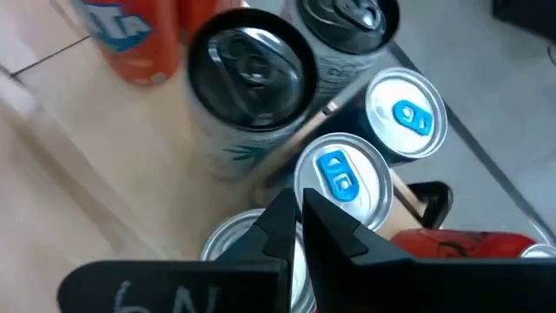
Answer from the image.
Of the two, pixel <479, 131> and pixel <21, 164>, which is closest to the camera? -> pixel <21, 164>
Does the gap between the lens and pixel <255, 57> exceed 11 in? Return a boolean. -> false
From where this photo was taken, how far away is pixel <105, 196>? Report lengths in inches. Digits only. -> 11
Please tell me the depth of pixel <26, 84> as seen from the camera. Report lengths in inches. Digits only. -> 9
Report the depth value at pixel <357, 202>. Report lengths in inches. Digits only. -> 5
Determine the distance from pixel <105, 196> to pixel <26, 84>. Report lengths in inches. Digits only. -> 4
